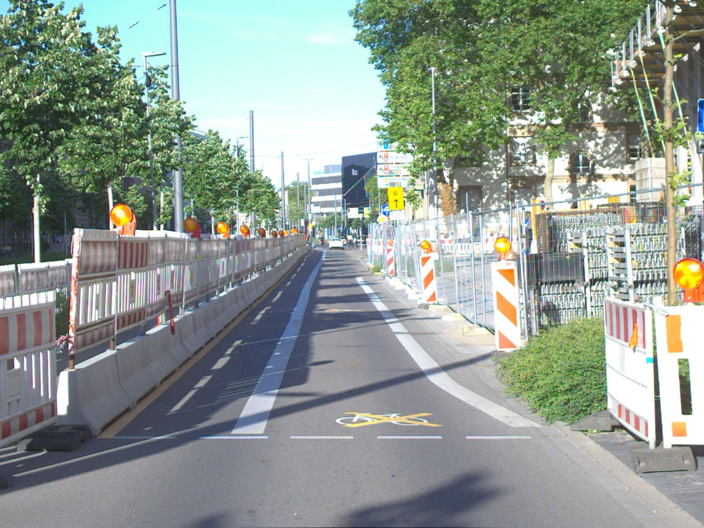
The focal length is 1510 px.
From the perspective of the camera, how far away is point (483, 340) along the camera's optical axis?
23.6m

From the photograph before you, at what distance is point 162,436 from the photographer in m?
11.9

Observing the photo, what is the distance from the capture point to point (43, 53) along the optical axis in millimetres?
26056

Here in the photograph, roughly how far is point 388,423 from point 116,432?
229 cm

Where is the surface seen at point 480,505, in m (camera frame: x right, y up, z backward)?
(0.77, -1.43, -8.98)

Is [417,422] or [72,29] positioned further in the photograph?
[72,29]

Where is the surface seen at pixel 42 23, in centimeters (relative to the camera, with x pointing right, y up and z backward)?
(-535, 412, -2609)

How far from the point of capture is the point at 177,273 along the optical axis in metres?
18.1

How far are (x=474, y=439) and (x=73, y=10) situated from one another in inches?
656

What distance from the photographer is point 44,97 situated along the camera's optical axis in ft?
85.5

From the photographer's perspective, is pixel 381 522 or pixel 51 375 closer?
pixel 381 522

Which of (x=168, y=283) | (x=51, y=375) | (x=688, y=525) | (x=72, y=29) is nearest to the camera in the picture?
(x=688, y=525)

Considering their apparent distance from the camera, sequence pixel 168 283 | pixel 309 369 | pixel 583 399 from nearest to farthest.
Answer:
pixel 583 399 < pixel 168 283 < pixel 309 369

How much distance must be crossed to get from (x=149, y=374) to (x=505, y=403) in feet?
11.6

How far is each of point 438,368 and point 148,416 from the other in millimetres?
5855

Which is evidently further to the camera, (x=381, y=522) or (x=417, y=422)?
(x=417, y=422)

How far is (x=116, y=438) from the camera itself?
38.8 feet

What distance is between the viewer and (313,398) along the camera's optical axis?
583 inches

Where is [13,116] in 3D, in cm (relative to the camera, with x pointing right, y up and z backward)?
(-568, 245, -2535)

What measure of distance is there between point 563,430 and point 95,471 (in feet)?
13.5

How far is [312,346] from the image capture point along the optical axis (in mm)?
22028

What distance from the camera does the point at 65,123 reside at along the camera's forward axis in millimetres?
26107

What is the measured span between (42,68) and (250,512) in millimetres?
18388
